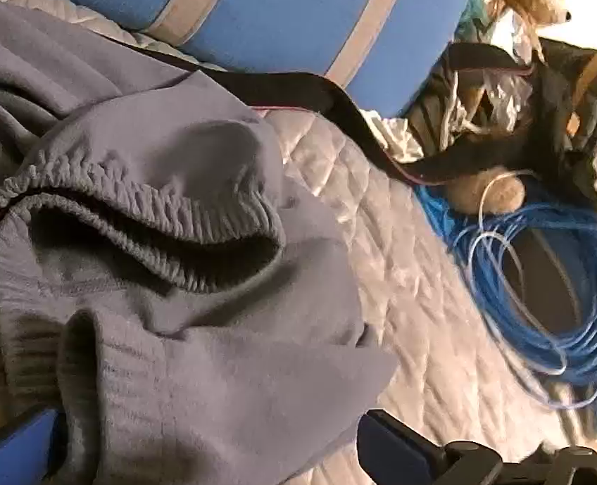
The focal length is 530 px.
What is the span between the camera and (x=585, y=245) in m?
0.533

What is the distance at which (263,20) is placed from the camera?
50.1 cm

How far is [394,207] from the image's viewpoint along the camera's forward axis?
487mm

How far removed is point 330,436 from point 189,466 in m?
0.068

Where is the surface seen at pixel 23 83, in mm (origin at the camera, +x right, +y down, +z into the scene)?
(-137, -86, 238)

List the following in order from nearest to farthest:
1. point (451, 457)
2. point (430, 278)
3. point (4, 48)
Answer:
1. point (451, 457)
2. point (4, 48)
3. point (430, 278)

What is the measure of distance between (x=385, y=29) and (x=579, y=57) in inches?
14.33

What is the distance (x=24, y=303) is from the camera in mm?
165

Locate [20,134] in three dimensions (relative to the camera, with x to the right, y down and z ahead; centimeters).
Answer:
(-12.6, -5.3, 21.7)

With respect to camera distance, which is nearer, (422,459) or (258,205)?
(422,459)

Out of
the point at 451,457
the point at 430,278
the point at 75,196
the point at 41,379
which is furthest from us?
the point at 430,278

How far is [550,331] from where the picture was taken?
51.8 centimetres

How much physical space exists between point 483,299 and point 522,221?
0.108m

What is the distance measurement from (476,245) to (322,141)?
20.6 cm

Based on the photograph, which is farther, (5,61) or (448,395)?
(448,395)

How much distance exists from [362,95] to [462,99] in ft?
0.377

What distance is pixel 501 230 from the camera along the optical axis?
21.79 inches

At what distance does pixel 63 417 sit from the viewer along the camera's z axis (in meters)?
0.133

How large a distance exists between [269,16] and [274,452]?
0.441m

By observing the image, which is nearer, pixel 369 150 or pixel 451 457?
pixel 451 457

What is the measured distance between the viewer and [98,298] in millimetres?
189

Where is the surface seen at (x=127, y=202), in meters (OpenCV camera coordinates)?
(-0.062, -0.015, 0.187)

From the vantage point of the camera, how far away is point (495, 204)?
0.542 m
